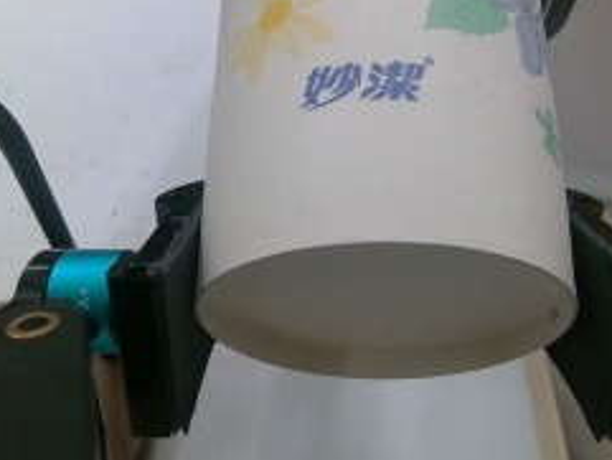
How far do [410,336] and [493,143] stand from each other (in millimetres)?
34

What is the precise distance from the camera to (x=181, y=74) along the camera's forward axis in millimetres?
383

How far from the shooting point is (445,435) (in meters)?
0.209

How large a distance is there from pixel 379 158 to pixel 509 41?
2.8cm

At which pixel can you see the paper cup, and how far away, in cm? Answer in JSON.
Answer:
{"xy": [382, 166], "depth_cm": 6.8}

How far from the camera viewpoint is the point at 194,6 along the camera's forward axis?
18.23 inches

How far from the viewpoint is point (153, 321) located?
0.251ft

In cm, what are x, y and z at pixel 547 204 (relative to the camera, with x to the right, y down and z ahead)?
(3.3, -0.4, 7.5)

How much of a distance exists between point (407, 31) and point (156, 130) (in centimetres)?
28.4

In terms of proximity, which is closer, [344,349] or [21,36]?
[344,349]

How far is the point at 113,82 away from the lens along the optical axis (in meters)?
0.371

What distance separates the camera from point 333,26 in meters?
0.075

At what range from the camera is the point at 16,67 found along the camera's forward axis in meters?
0.378

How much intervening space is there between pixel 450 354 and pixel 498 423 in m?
0.143

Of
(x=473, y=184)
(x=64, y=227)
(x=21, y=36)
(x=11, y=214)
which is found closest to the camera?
(x=473, y=184)

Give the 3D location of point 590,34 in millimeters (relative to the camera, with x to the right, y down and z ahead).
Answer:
(1036, -712, 1949)

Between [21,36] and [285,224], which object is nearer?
[285,224]

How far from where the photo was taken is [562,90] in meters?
1.655
